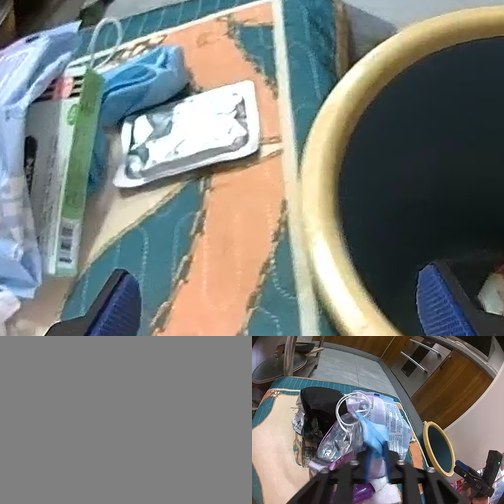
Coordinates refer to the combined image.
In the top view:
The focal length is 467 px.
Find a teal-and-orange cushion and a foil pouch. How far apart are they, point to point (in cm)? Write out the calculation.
Teal-and-orange cushion: pixel (204, 299), depth: about 22.1 cm
Foil pouch: pixel (190, 131), depth: about 28.8 cm
Offset across the image: about 8.8 cm
Depth offset = 28.8 - 22.1 = 6.7 cm
Total distance = sqrt(offset across the image^2 + depth offset^2) = sqrt(8.8^2 + 6.7^2) = 11.1 cm
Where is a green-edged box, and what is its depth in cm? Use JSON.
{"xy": [65, 170], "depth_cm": 24.5}
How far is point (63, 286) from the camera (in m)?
0.245
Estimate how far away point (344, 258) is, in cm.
18.9
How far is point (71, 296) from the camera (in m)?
0.240
